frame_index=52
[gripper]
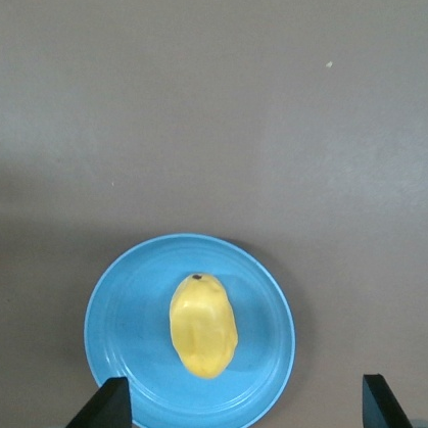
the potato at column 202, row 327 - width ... 52 mm
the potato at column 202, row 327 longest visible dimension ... 88 mm
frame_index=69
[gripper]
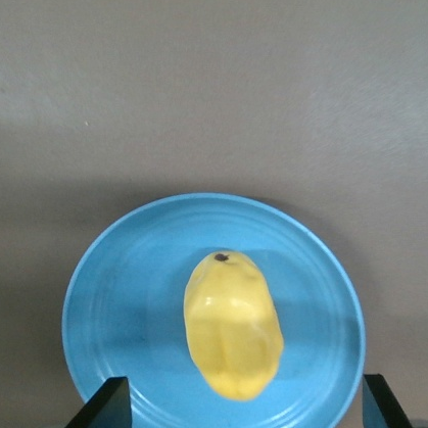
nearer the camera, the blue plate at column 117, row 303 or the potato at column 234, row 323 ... the potato
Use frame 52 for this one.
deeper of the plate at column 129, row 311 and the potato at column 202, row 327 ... the plate
